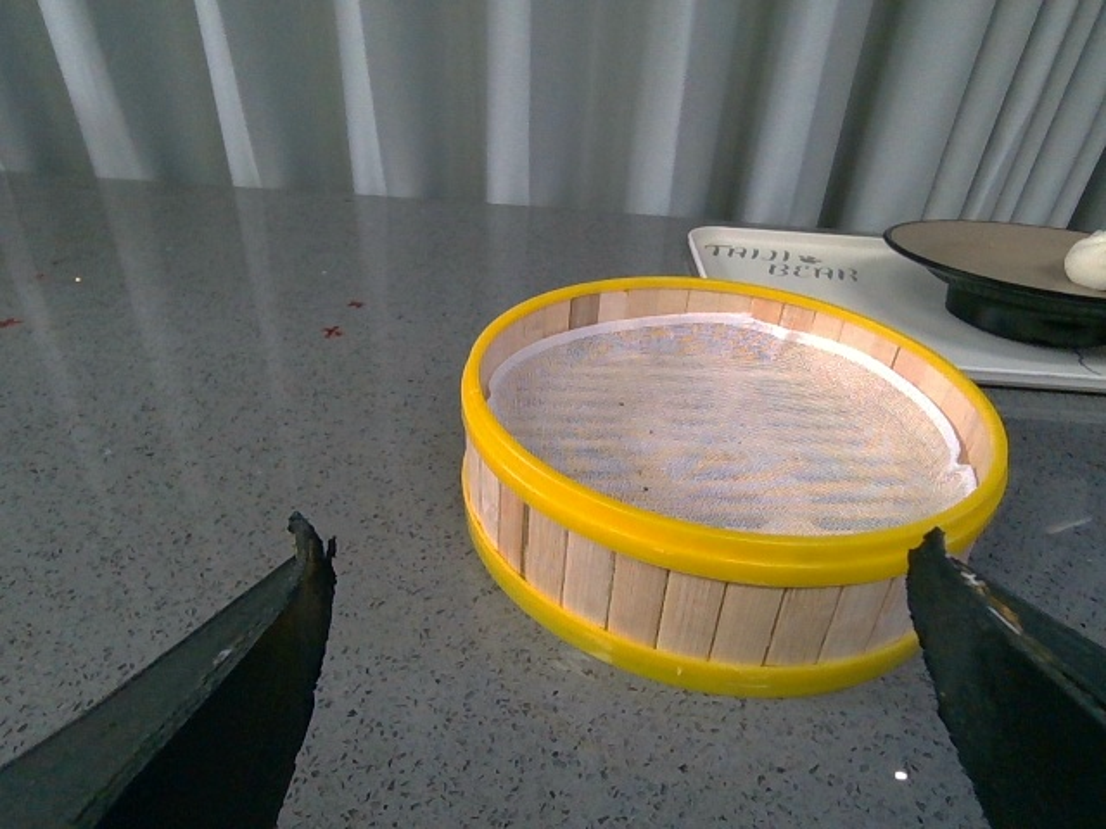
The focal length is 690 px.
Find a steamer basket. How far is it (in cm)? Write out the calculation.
Position in the image: (681, 603)
Edge pixels: (465, 422), (968, 548)
Size in pixels = sqrt((968 - 465)^2 + (548 - 422)^2) = 519 px
Real size: about 17.6 cm
Depth = focal length * real size / size in pixels = 690 * 17.6 / 519 = 23.4 cm
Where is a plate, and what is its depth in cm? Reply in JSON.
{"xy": [989, 292], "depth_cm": 47.4}
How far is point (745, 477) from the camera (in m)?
0.292
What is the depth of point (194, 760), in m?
0.067
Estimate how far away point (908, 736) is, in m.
0.224
